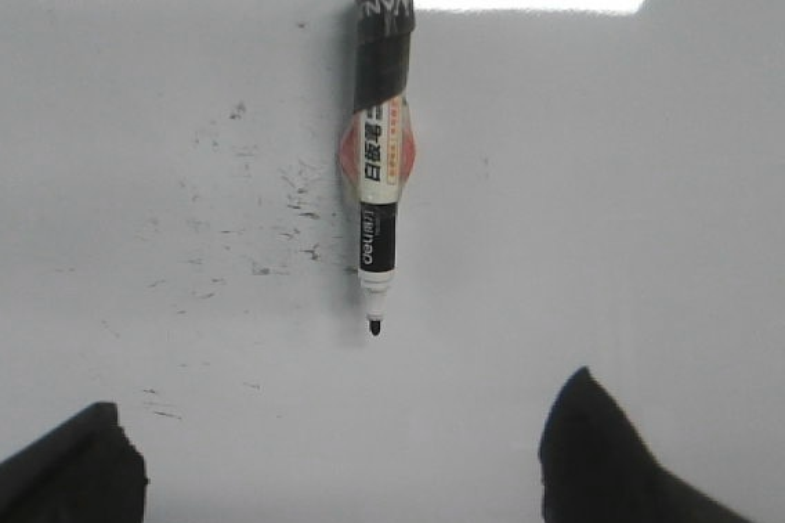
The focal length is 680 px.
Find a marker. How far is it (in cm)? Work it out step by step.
Position in the image: (377, 151)
Edge pixels: (343, 167), (411, 167)
Span in pixels = 411 − 343 = 68 px
Physical span ≈ 2.7 cm
Distance = focal length × physical span / span in pixels = 680 × 2.7 / 68 = 27.0 cm
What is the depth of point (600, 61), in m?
0.263
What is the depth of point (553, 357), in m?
0.311
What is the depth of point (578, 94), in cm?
26.8
